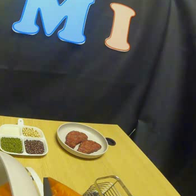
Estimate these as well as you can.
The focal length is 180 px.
- Work out how far pixel <157, 74> is from the camera's viewpoint.
- Pixel <157, 74> appears at a camera distance of 1118 millimetres.
- Work out how far the wooden table at <149, 178> is from the camera's viewpoint.
- The wooden table at <149, 178> appears at a camera distance of 549 millimetres.
- Work out how far pixel <173, 118> is from the camera's viewpoint.
- Pixel <173, 118> appears at a camera distance of 1018 millimetres.
- Work out how far pixel <145, 150> is from the camera's viewpoint.
- Pixel <145, 150> appears at a camera distance of 1079 millimetres.
